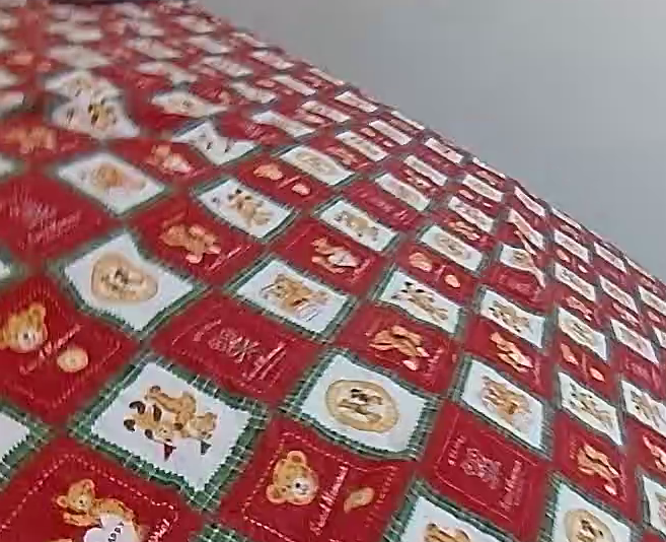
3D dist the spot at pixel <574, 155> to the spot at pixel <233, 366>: 180.1 cm
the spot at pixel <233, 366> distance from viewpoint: 39.0 cm
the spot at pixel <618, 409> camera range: 58.2 cm
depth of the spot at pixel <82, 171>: 50.3 cm
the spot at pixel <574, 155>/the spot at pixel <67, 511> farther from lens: the spot at pixel <574, 155>
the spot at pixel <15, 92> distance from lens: 57.3 cm
